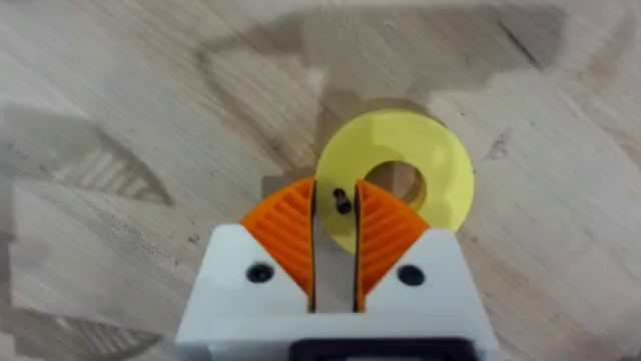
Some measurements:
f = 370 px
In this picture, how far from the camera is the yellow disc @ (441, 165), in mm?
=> 193
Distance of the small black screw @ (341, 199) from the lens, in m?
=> 0.192
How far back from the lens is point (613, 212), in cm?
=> 22.9
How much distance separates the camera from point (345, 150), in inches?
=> 7.5
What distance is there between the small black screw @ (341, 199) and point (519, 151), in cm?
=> 11.3
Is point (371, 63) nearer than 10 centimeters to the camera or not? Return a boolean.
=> False
